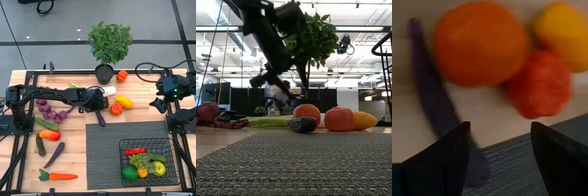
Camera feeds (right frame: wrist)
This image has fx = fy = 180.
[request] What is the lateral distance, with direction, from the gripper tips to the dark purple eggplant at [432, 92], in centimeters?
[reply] left 5.6 cm
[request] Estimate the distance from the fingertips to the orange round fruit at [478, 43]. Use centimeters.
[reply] 5.8 cm
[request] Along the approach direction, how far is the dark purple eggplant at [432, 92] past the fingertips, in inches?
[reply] 1.7 in
